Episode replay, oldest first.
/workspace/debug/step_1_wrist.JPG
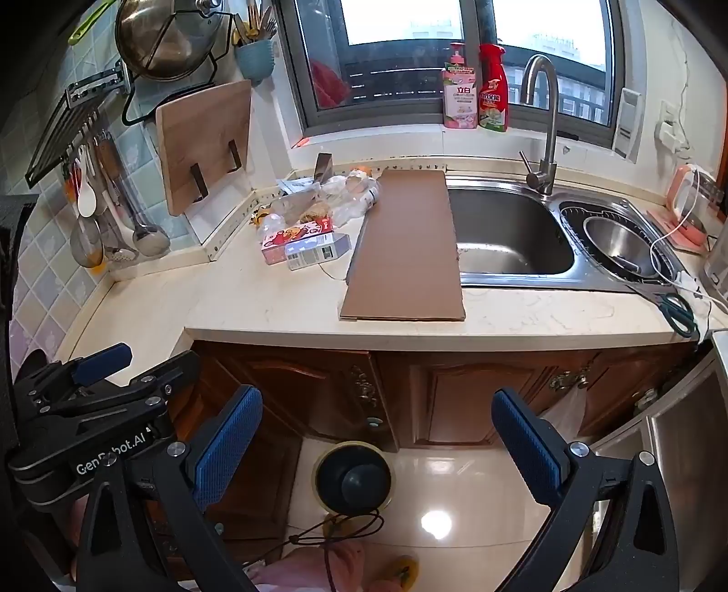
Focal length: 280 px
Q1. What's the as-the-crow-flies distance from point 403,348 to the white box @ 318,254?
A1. 23.2 cm

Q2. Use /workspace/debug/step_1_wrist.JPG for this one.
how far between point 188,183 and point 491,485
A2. 127.2 cm

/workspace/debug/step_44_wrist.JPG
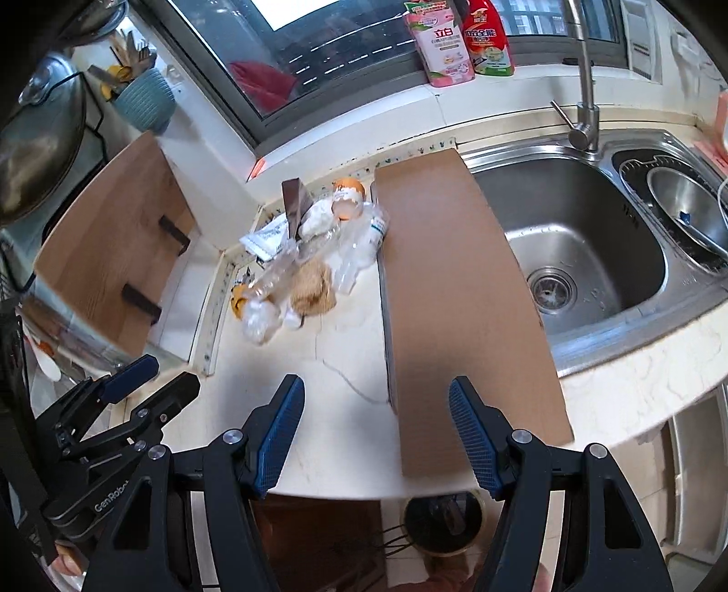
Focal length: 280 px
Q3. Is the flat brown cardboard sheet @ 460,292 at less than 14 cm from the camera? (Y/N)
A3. N

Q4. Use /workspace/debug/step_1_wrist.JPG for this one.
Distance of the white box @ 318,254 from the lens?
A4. 50.2 cm

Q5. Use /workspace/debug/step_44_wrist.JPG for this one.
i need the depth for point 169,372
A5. 47.2 cm

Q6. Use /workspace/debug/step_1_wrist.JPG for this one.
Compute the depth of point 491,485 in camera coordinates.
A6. 80.2 cm

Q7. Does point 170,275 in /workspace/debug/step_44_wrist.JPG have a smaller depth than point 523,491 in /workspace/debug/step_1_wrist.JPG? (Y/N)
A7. Y

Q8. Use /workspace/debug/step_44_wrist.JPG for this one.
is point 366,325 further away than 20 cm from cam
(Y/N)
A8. Y

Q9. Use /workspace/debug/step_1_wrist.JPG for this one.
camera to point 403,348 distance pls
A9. 40.2 cm

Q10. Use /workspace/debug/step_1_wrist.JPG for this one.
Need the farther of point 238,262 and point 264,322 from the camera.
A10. point 238,262

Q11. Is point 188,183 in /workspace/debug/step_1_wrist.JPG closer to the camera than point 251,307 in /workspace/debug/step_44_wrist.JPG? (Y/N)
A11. N

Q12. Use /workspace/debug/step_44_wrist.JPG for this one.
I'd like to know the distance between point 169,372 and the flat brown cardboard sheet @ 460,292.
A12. 56.1 cm

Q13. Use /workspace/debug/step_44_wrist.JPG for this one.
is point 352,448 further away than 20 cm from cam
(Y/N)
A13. Y

